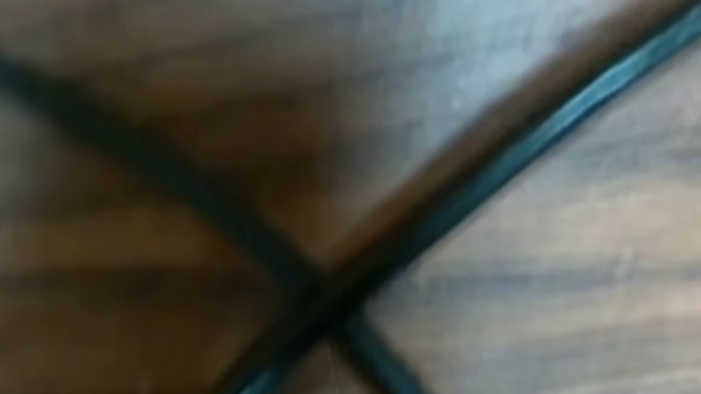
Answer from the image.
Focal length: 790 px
depth of pixel 622,160: 9.2 cm.
camera range to pixel 477,271: 9.2 cm.
spatial distance pixel 477,271 to pixel 317,78: 2.9 cm.
pixel 293,349 distance to camera: 9.1 cm.
distance pixel 416,122 to pixel 293,349: 3.0 cm.
pixel 416,269 observed depth: 9.1 cm.
pixel 317,78 range from camera: 8.7 cm.
